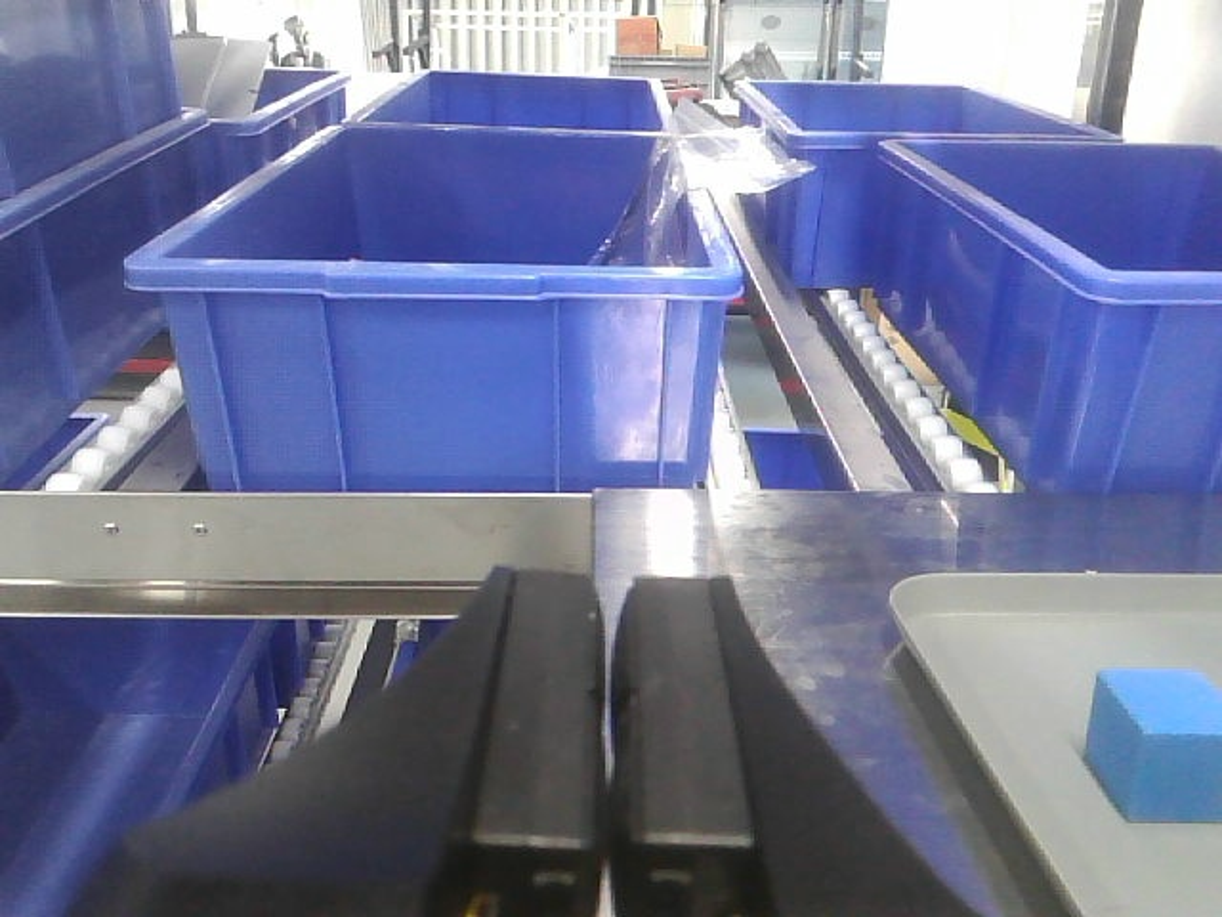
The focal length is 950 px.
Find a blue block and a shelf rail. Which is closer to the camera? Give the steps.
Blue block: at (1159, 742), depth ≈ 29.7 cm
Shelf rail: at (289, 551), depth ≈ 60.5 cm
Comparison: 29.7 < 60.5
Closer: blue block
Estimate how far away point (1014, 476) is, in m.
0.65
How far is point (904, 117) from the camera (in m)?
1.32
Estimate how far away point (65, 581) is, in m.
0.61
